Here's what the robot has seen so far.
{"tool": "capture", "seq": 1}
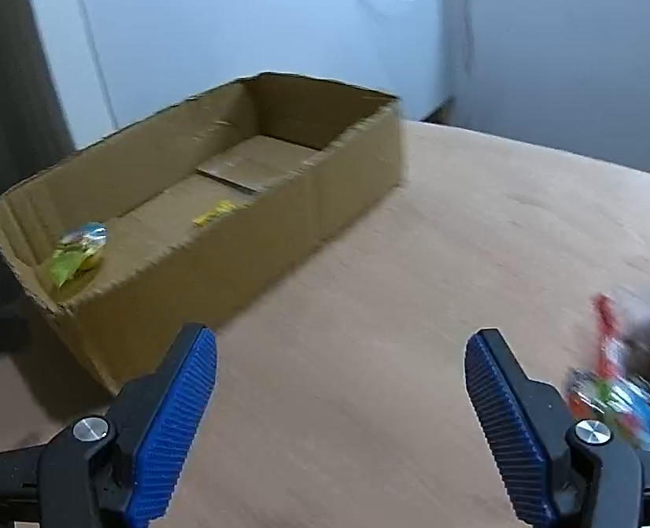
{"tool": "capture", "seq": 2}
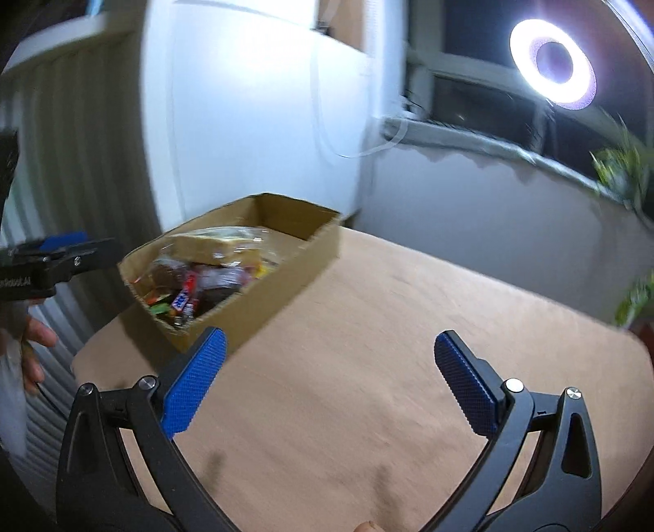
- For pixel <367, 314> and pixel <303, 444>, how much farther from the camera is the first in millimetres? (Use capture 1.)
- 56mm.
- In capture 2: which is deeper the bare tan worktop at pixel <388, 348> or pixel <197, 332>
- The bare tan worktop at pixel <388, 348>.
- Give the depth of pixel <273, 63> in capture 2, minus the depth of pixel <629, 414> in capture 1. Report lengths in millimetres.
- 176mm.
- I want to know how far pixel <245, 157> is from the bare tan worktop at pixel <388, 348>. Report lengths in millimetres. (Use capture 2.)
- 349mm.
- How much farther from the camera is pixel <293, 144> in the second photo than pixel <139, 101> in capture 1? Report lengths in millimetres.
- 114mm.
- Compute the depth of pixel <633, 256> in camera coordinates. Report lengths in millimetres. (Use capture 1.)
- 250mm.
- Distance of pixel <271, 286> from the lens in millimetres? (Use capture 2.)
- 233mm.
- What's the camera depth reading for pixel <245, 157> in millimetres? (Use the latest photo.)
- 372mm.
